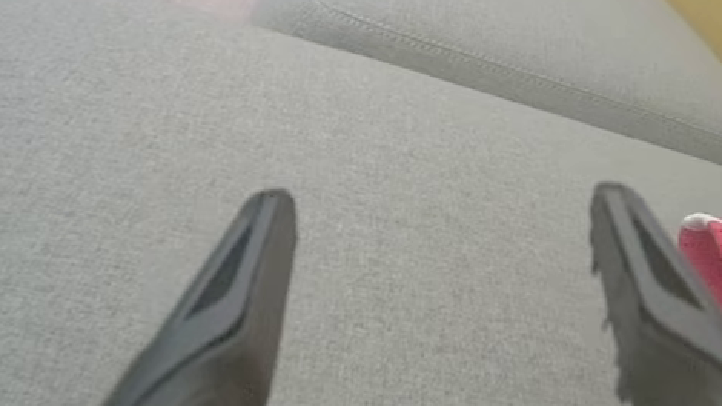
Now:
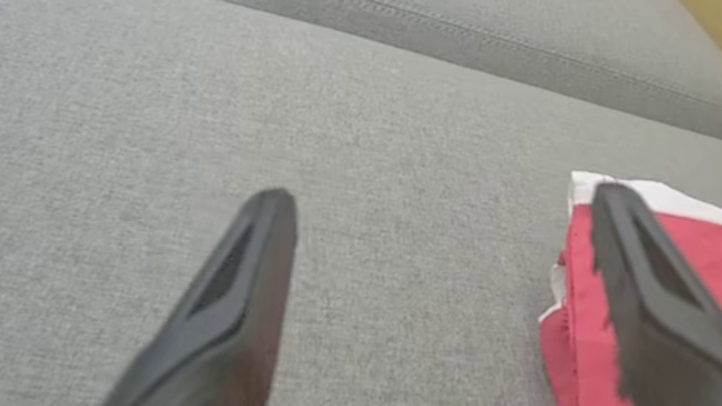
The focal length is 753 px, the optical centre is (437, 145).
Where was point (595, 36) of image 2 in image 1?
[627, 77]
